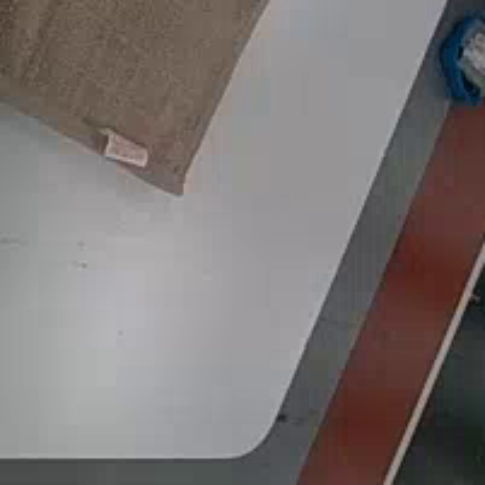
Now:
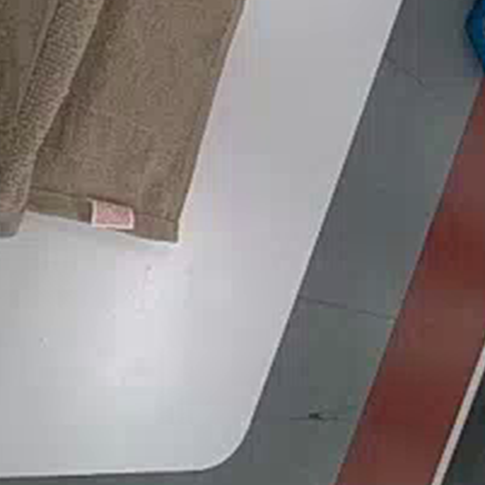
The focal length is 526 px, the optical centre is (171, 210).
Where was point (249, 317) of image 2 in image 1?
[285, 322]
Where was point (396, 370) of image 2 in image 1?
[358, 376]
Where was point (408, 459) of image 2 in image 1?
[363, 462]
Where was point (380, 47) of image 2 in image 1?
[409, 84]
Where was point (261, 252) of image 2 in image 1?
[300, 263]
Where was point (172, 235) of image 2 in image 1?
moved
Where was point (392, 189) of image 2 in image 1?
[364, 203]
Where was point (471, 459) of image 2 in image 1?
[419, 463]
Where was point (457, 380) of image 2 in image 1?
[411, 387]
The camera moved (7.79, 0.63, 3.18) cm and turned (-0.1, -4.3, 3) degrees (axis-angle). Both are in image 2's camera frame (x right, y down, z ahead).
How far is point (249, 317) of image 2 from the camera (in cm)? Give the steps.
In image 1: (285, 322)
Lens distortion: small
With the camera's turn undone = (285, 322) rotated by (0.1, 4.3, -3) degrees = (333, 316)
Parallax in x = 333 - 249 = 84 px
Pixels from centre = 333 - 171 = 162 px
Depth = (focal length * move right - pixels from centre * move ahead) / parallax = (526 * 7.79 - 162 * 3.18) / 84 = (4097.54 - 515.16) / 84 = 3582.38 / 84 = 42.6 cm
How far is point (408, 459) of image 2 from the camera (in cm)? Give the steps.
In image 1: (363, 462)
Lens distortion: small
With the camera's turn undone = (363, 462) rotated by (0.1, 4.3, -3) degrees = (422, 457)
Parallax in x = 422 - 408 = 14 px
Pixels from centre = 422 - 171 = 251 px
Depth = (focal length * move right - pixels from centre * move ahead) / parallax = (526 * 7.79 - 251 * 3.18) / 14 = (4097.54 - 798.18) / 14 = 3299.36 / 14 = 235.7 cm
